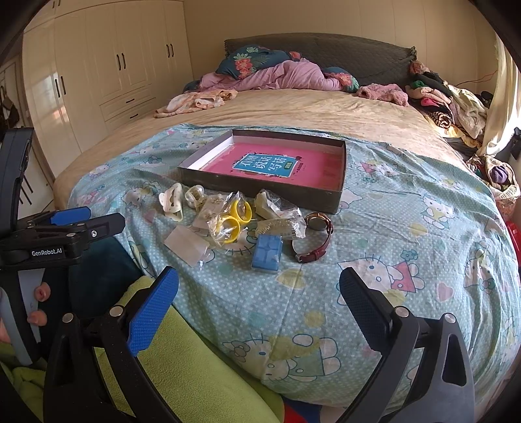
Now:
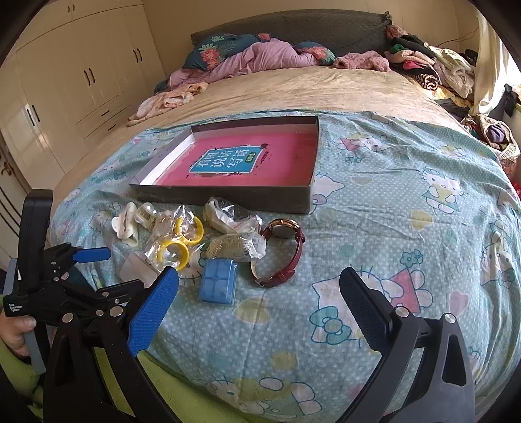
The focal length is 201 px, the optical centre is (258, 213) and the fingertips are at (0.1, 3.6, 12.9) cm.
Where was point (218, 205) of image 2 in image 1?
[269, 196]
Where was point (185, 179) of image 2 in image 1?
[230, 173]
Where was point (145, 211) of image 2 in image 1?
[196, 192]
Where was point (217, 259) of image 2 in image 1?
[268, 235]
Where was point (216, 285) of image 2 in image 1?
[268, 253]
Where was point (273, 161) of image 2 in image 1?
[307, 171]
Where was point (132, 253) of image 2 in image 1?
[180, 226]
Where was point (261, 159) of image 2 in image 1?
[297, 168]
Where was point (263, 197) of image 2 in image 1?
[299, 197]
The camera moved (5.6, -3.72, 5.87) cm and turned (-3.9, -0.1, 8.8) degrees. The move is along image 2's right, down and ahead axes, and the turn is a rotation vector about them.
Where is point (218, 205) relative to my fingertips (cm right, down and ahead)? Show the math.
In image 1: (269, 196)
Lens distortion: small
With the camera's turn undone = (269, 196) rotated by (3.9, 0.1, -8.8) degrees = (266, 181)
Parallax in x = 266 - 218 = 48 px
Pixels from centre = 266 - 258 = 8 px
Depth = (focal length * move right - pixels from centre * move ahead) / parallax = (201 * 5.6 - 8 * 5.87) / 48 = (1125.6 - 46.96) / 48 = 1078.64 / 48 = 22.5 cm
Right of the camera = (x - centre x) * depth / focal length = (218 - 258) * 22.5 / 201 = -4.5 cm
Down from the camera = (y - centre y) * depth / focal length = (205 - 213) * 22.5 / 201 = -0.9 cm
From the fingertips = (right, down, depth) - fingertips = (-4.5, -0.9, 22.5) - (0.1, 3.6, 12.9) = (-4.6, -4.5, 9.6) cm
Is that point where the fingertips would close? no
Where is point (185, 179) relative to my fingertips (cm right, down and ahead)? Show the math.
In image 1: (230, 173)
Lens distortion: too large to triangulate
Depth by eye ~ 32.8 cm
Right of the camera ~ -12.7 cm
Down from the camera ~ -6.0 cm
From the fingertips = (right, down, depth) - fingertips = (-12.7, -6.0, 32.8) - (0.1, 3.6, 12.9) = (-12.8, -9.6, 19.9) cm
Is that point where the fingertips would close? no
